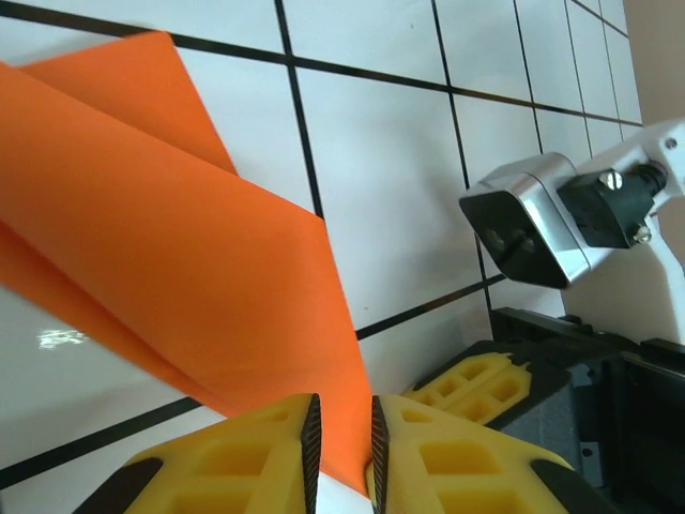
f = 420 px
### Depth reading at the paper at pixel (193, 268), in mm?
Approximately 112 mm.

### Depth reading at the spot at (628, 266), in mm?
Approximately 144 mm.

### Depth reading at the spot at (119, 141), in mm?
Approximately 101 mm.

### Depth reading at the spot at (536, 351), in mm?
Approximately 149 mm.

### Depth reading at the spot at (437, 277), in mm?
Approximately 190 mm.

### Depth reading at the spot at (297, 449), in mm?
Approximately 67 mm.

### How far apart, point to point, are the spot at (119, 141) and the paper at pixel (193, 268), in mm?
Approximately 35 mm.

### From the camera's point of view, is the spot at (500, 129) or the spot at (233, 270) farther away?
The spot at (500, 129).

